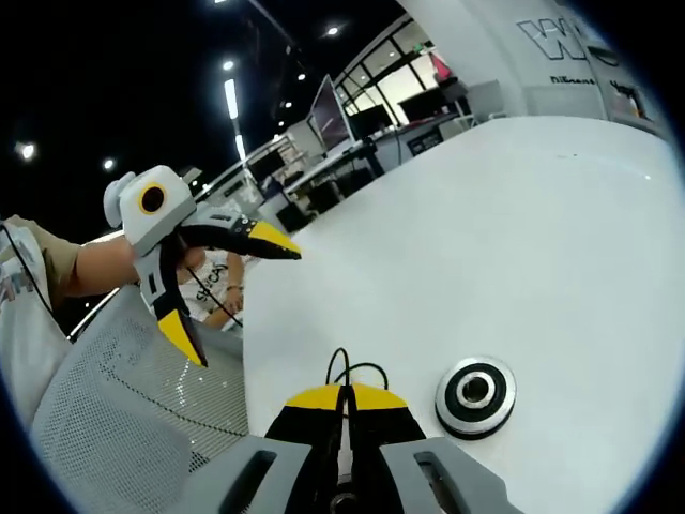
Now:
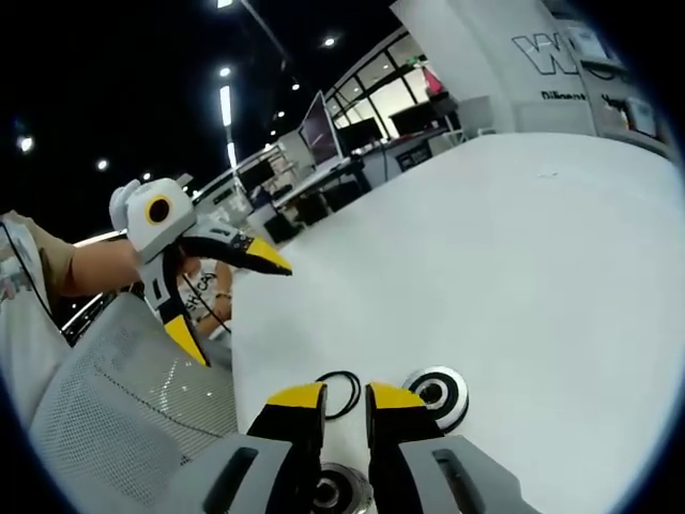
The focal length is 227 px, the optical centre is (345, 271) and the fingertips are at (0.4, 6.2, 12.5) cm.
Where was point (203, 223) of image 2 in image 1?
[203, 210]
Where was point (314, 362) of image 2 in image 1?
[328, 356]
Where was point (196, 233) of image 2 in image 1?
[195, 222]
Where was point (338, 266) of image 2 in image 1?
[353, 251]
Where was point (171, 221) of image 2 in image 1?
[167, 210]
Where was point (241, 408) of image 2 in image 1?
[251, 406]
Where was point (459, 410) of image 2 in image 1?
[506, 409]
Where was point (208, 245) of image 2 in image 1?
[209, 233]
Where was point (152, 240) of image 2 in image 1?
[147, 231]
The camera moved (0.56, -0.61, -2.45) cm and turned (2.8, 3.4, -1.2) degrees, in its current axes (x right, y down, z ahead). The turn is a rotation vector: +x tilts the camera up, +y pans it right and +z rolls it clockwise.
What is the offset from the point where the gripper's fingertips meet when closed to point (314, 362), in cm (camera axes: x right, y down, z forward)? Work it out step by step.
Same point in image 1: (328, 356)
Lens distortion: small
Without the rotation = (328, 356) rotated by (-2.8, -3.4, 1.2) degrees = (312, 369)
Parallax in y = 369 - 362 = 7 px, too small to triangulate
Depth ≈ 20.0 cm
Right of the camera ≈ -2.9 cm
Down from the camera ≈ 8.6 cm
From the fingertips = (right, down, depth) - fingertips = (-2.9, 8.6, 20.0) - (0.4, 6.2, 12.5) = (-3.3, 2.4, 7.5) cm
If I closed now, would that point be between the fingertips? no
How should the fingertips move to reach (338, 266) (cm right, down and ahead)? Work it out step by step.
Same point in image 1: (353, 251)
Lens distortion: small
Without the rotation = (353, 251) rotated by (-2.8, -3.4, 1.2) degrees = (340, 262)
Parallax in y = 262 - 266 = -4 px, too small to triangulate
Depth ≈ 33.9 cm
Right of the camera = (x - centre x) × depth / focal length = (338 - 345) × 33.9 / 227 = -1.0 cm
Down from the camera = (y - centre y) × depth / focal length = (266 - 271) × 33.9 / 227 = -0.7 cm
From the fingertips = (right, down, depth) - fingertips = (-1.0, -0.7, 33.9) - (0.4, 6.2, 12.5) = (-1.4, -6.9, 21.4) cm
If I closed now, would that point be between the fingertips? no
